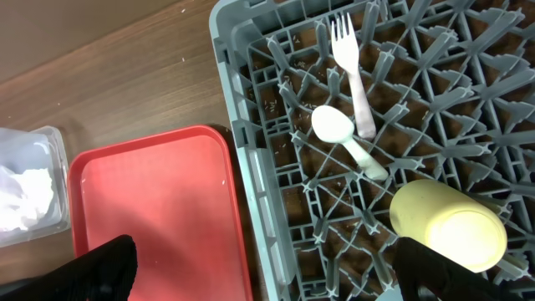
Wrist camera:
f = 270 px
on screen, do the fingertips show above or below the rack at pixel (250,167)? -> below
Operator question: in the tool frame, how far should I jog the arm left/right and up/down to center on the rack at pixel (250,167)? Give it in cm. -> 1.6 to the left, then 6.4 down
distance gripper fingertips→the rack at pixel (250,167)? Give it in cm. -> 19.0
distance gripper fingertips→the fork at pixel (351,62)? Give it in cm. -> 23.6
